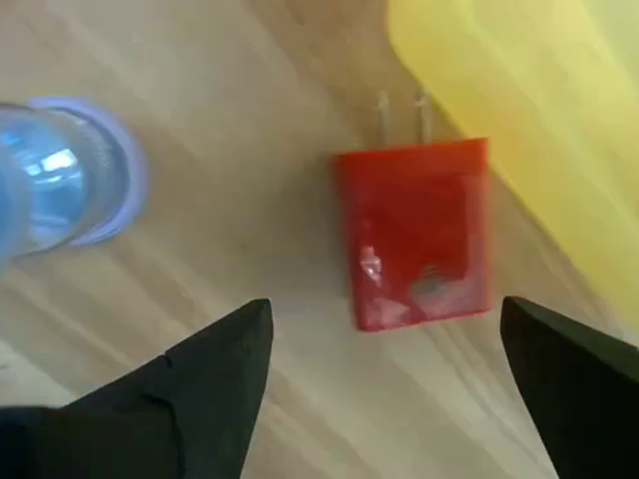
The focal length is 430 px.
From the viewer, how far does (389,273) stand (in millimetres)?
128

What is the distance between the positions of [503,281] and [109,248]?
14.4 cm

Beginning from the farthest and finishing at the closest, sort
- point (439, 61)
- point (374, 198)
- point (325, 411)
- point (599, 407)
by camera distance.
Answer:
1. point (325, 411)
2. point (439, 61)
3. point (374, 198)
4. point (599, 407)

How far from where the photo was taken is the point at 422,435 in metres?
0.177

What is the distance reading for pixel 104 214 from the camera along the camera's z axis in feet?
0.447

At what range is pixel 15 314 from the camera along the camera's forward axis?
5.86 inches

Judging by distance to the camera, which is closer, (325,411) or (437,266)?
(437,266)

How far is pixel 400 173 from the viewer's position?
0.400 ft

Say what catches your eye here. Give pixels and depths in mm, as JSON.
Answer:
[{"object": "yellow tray", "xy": [613, 120], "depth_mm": 155}]

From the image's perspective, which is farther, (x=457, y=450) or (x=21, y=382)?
(x=457, y=450)

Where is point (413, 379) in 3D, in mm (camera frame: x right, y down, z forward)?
(38, 57, 171)

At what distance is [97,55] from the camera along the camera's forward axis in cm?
13.5

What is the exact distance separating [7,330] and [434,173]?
0.147 m

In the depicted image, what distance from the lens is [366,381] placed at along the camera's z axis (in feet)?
0.553

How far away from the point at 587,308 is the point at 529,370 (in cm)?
10.7

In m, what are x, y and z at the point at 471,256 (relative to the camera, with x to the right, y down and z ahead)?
(0.047, 0.005, 0.129)

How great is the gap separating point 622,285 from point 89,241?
204 millimetres

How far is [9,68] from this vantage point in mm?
134
